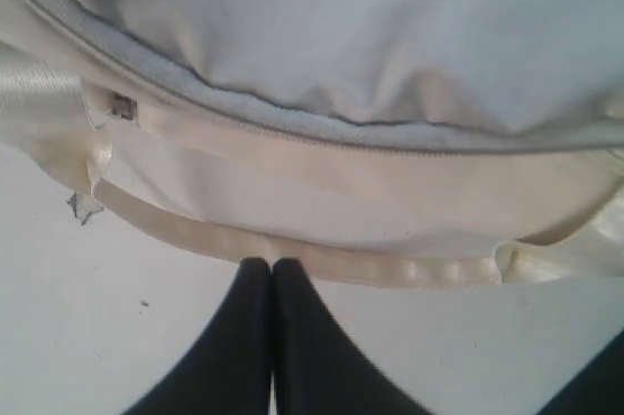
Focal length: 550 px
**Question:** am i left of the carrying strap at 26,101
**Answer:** nope

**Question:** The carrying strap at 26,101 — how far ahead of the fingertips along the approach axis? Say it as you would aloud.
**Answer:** eight centimetres

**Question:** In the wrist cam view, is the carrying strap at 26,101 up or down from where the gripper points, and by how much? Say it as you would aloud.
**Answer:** up two centimetres

